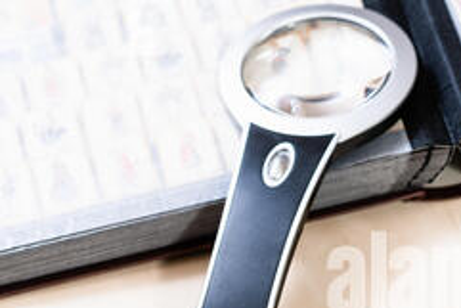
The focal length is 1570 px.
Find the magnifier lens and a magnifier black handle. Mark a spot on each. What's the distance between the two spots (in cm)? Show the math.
Magnifier lens: pixel (318, 67), depth ≈ 68.8 cm
Magnifier black handle: pixel (251, 261), depth ≈ 63.8 cm
Offset in the image plane ≈ 8.9 cm
Depth offset = 68.8 − 63.8 = 5.0 cm
Straight-line distance = √(offset in the image plane² + depth offset²) = √(8.9² + 5.0²) = 10.2 cm
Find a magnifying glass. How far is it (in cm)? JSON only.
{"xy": [284, 167], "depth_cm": 65.2}
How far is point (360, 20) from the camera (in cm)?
70.2
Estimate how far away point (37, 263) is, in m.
0.66
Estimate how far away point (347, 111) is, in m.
0.67
